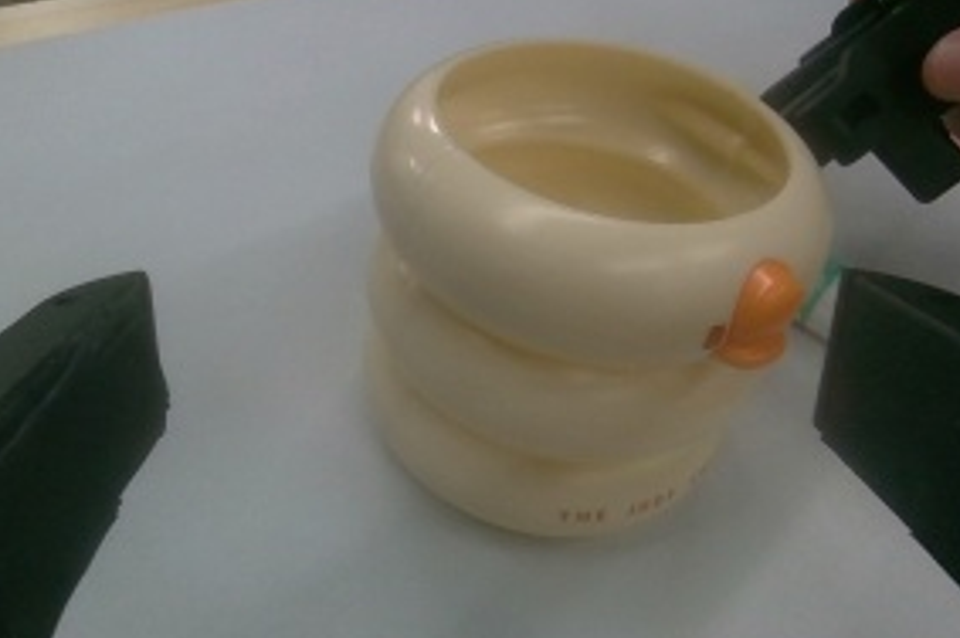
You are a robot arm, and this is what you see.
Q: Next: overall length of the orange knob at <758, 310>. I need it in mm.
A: 20 mm
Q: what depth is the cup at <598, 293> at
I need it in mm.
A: 134 mm
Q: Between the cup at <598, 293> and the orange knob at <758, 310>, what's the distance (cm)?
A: 3 cm
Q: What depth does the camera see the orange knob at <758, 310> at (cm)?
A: 13 cm
